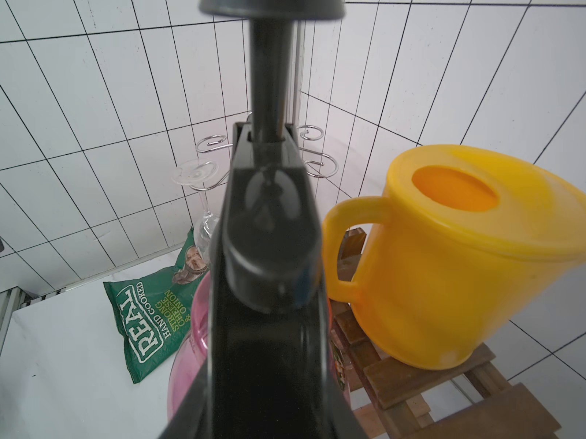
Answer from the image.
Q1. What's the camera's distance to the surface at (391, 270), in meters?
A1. Roughly 0.163 meters.

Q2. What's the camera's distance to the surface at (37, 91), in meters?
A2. Roughly 0.359 meters.

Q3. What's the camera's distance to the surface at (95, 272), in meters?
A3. Roughly 0.588 meters.

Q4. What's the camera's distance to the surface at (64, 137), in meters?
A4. Roughly 0.411 meters.

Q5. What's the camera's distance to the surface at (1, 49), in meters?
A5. Roughly 0.315 meters.

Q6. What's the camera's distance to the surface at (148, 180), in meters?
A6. Roughly 0.544 meters.

